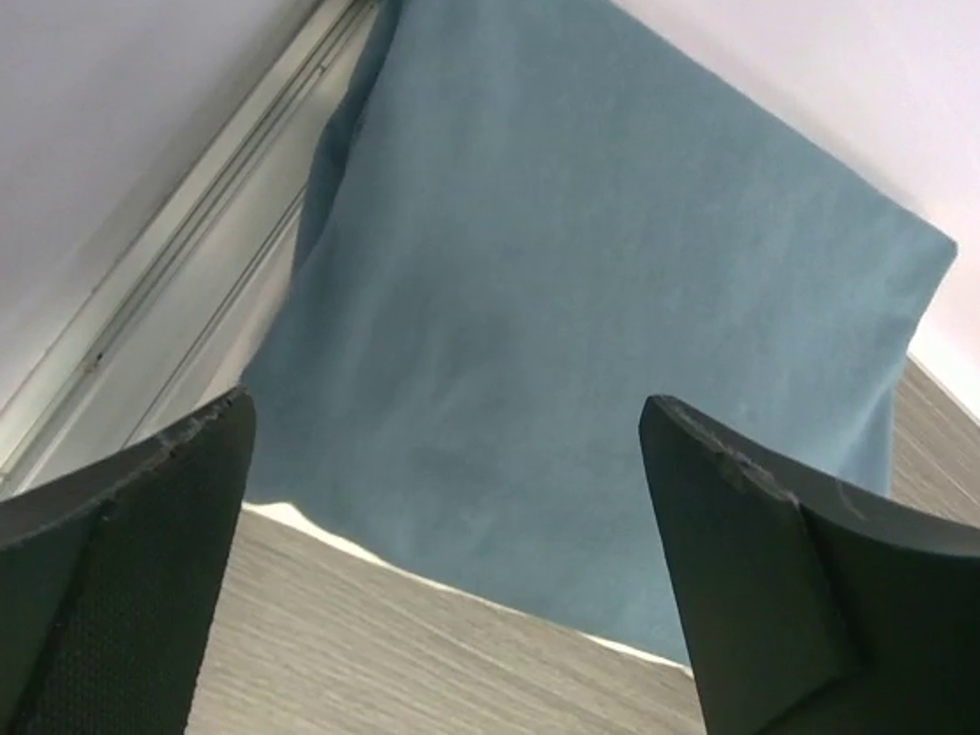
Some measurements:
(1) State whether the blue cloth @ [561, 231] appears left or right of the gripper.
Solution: right
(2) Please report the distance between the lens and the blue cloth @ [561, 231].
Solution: 22.8 cm
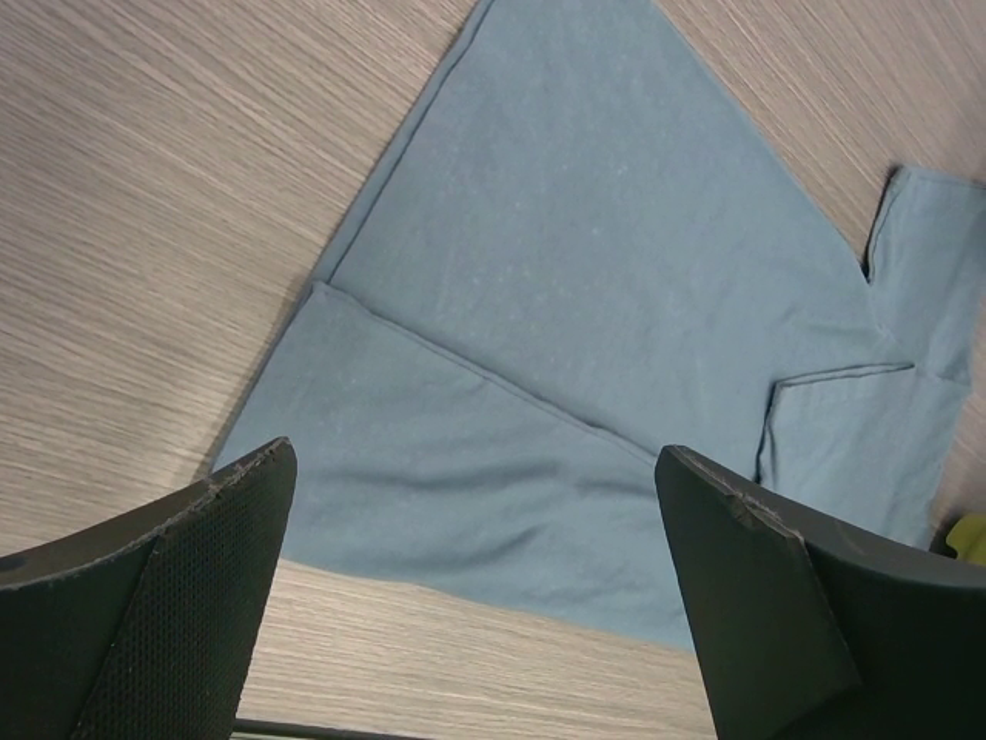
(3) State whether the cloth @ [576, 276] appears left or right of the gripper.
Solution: right
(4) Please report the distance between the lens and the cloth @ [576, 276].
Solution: 35.6 cm
